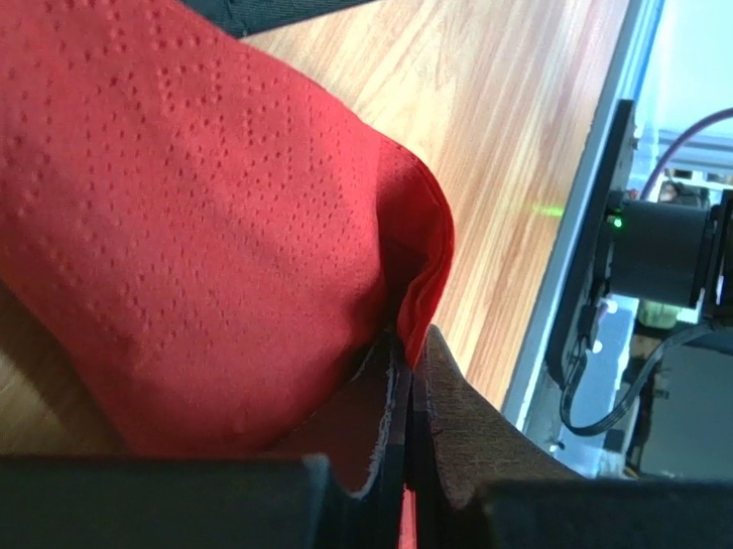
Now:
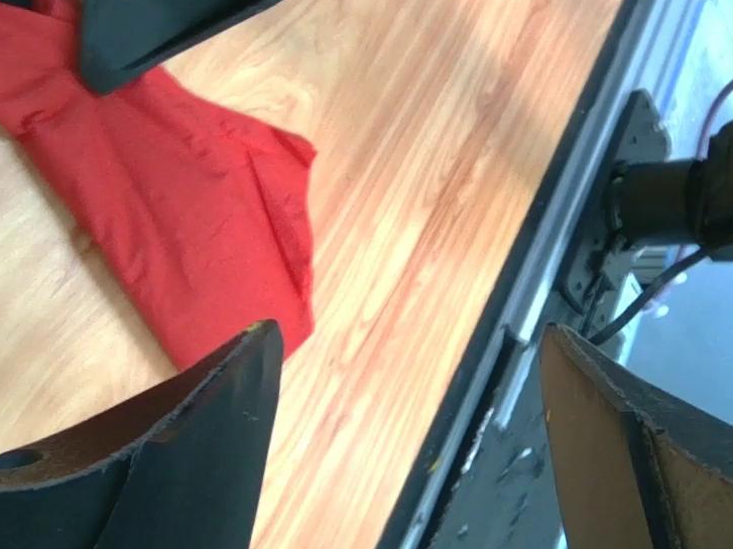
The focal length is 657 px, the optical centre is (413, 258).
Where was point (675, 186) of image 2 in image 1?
[687, 244]
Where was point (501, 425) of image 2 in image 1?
hidden
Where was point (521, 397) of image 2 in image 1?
hidden
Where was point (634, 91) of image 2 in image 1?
[623, 100]
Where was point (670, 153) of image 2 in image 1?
[630, 171]
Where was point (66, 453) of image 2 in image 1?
on the gripper
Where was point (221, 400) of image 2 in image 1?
on the gripper
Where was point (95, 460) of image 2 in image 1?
on the gripper
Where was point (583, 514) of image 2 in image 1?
on the gripper
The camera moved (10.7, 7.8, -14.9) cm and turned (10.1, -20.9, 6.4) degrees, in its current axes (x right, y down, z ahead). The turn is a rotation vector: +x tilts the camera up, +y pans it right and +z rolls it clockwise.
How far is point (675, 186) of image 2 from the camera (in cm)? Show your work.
Same point in image 1: (687, 244)
Lens distortion: small
Without the rotation = (687, 244) rotated by (-10.1, 20.9, -6.4) degrees = (1045, 318)
Disparity in x = 1045 - 675 = 370 px
Pixels from centre = 1045 - 413 = 632 px
Depth = (focal length · move right - pixels from centre · move ahead) / disparity = (657 · 10.7 - 632 · (-14.9)) / 370 = (7029.9 - (-9416.8)) / 370 = 16446.7 / 370 = 44.5 cm
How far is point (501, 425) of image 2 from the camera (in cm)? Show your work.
Same point in image 1: hidden, so can't triangulate
Depth ≈ 40.2 cm
